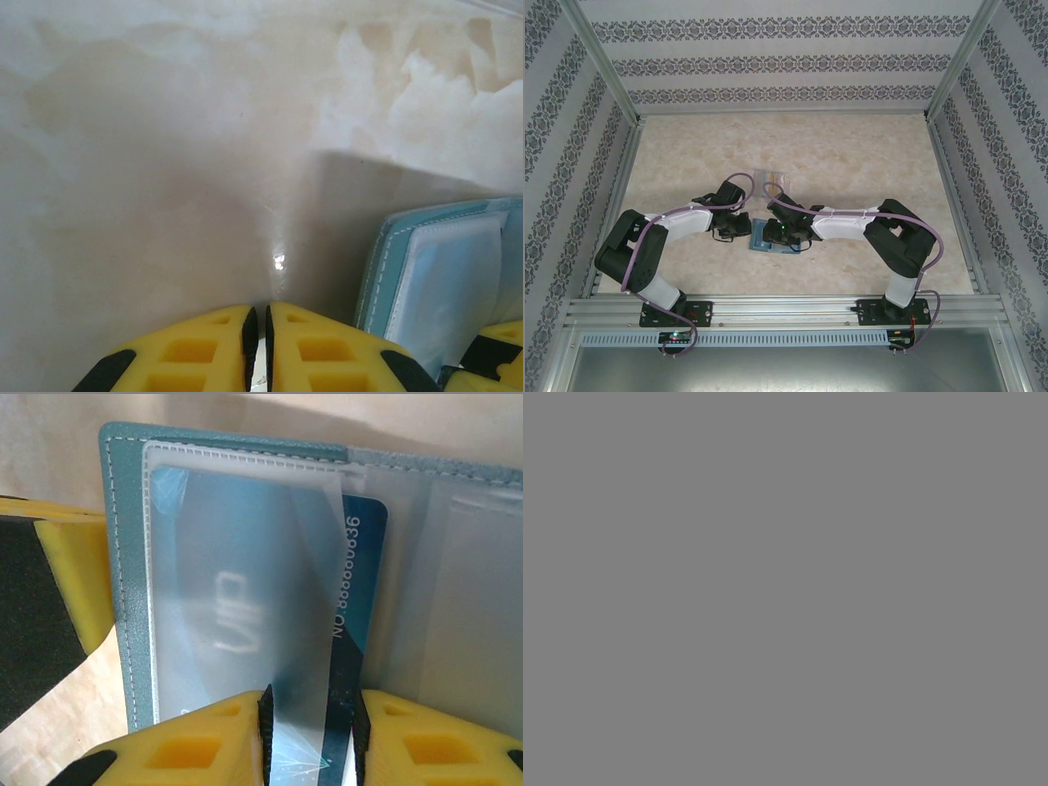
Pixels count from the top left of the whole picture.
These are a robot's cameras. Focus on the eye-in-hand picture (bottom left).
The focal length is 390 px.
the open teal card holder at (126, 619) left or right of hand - left
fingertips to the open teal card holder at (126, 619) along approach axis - 2 cm
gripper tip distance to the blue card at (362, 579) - 4 cm
